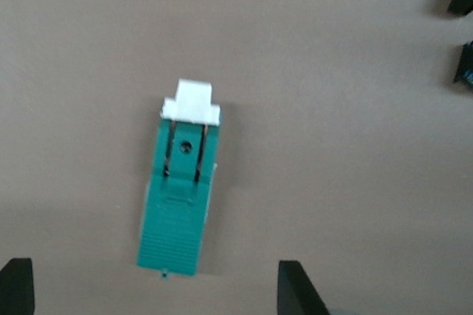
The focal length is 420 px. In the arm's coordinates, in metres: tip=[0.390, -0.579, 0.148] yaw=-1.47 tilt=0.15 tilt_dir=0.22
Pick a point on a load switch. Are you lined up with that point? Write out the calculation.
Load switch: at (185, 186)
Going straight down, the gripper lands at: (171, 225)
Error right in the picture ~ 0.011 m
Error up in the picture ~ 0.027 m
Picture right, in the arm's axes = (cos(yaw), sin(yaw)) = (cos(-1.47), sin(-1.47)) = (0.101, -0.995)
Picture up, in the arm's axes = (-sin(yaw), cos(yaw)) = (0.995, 0.101)
Move = error right * picture right + error up * picture up = 0.011 * (0.101, -0.995) + 0.027 * (0.995, 0.101) = (0.028, -0.008) m
Goal = tip + move = (0.390, -0.579) + (0.028, -0.008) = (0.418, -0.587) m
Distance to move = sqrt(0.028**2 + (-0.008)**2) = 0.029 m
Lined up (within 0.02 m)? 0.029 >= 0.02, so no
